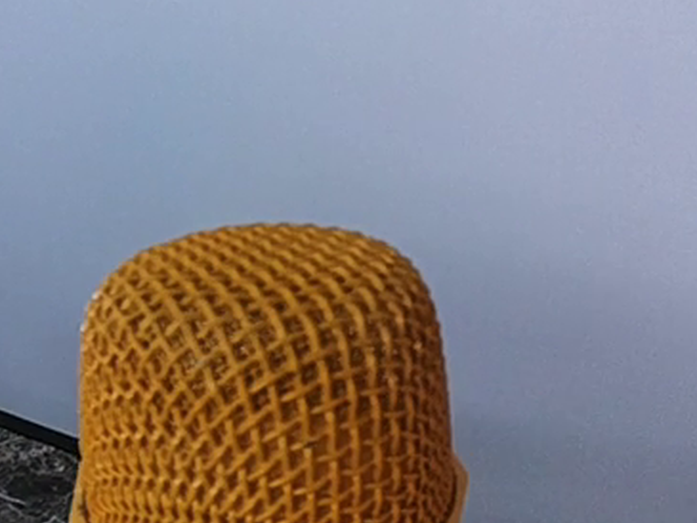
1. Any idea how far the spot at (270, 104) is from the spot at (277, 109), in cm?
0.6 cm
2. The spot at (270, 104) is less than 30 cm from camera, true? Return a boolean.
False
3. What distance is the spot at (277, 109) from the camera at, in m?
0.422 m
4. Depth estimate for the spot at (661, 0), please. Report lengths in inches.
13.0 in
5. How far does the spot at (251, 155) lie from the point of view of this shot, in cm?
44.4 cm
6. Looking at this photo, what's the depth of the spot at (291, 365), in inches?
2.4 in
